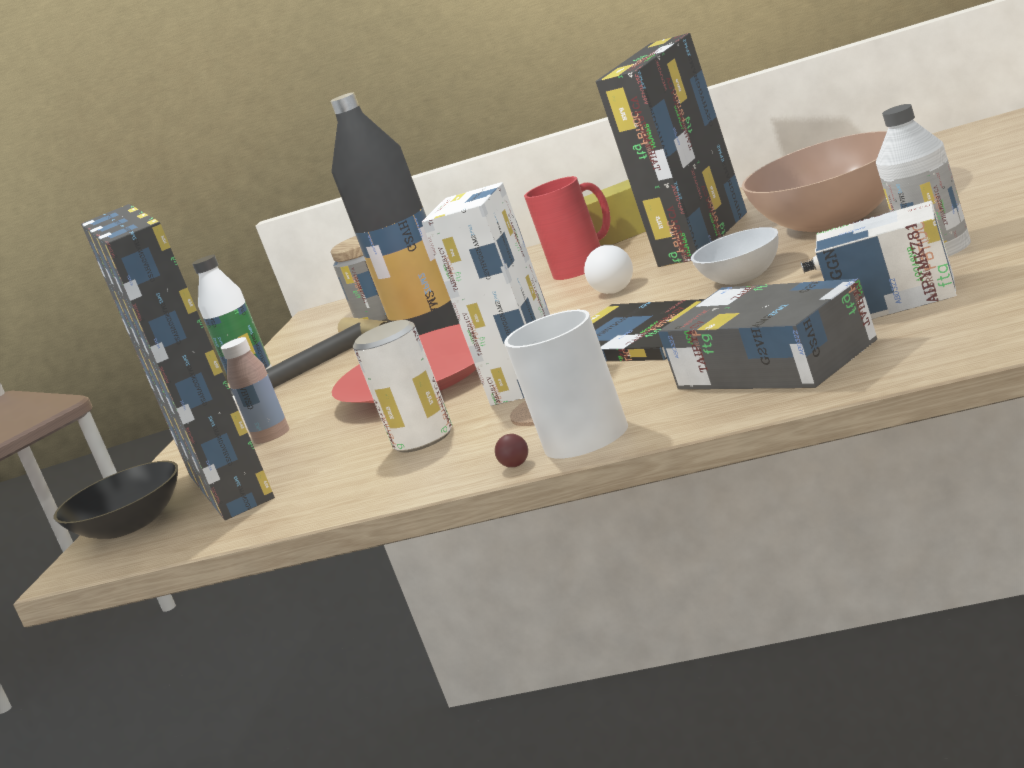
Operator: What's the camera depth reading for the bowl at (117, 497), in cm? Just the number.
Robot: 202
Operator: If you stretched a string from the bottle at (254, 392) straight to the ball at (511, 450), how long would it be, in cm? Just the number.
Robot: 46
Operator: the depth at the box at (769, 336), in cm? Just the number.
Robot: 166
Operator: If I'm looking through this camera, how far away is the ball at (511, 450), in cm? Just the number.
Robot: 171
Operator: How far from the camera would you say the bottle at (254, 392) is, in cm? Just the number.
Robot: 207
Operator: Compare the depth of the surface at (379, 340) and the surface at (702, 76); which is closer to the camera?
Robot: surface at (379, 340)
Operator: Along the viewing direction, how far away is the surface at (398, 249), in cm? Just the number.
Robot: 220
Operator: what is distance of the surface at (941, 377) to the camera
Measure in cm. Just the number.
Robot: 157
